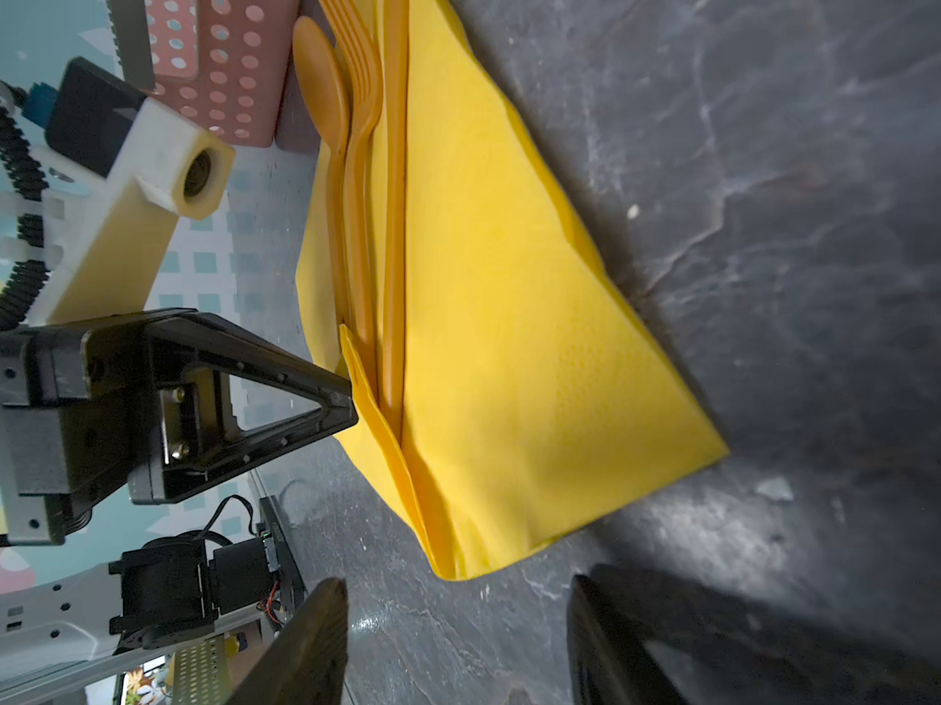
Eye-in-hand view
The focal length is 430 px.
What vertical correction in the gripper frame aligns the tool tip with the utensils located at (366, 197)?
up by 6.7 cm
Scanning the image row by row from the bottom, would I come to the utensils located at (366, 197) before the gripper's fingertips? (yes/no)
no
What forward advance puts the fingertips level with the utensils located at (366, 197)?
11.9 cm
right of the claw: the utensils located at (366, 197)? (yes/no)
no
